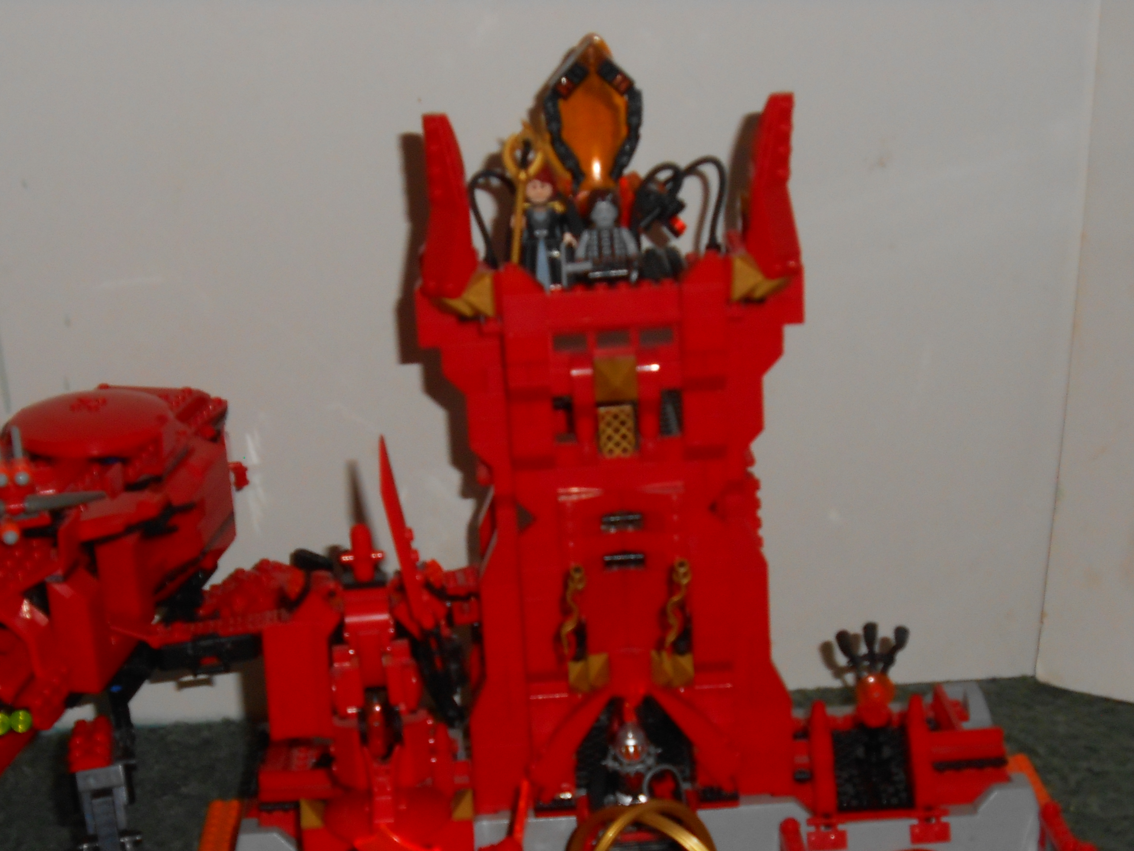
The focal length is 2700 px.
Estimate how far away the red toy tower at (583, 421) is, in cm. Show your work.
Edge pixels: (568, 55), (568, 791)
Real size ~ 29.6 cm
Apparent size = 791 - 55 = 736 px
Distance = focal length * real size / apparent size = 2700 * 29.6 / 736 = 108.6 cm
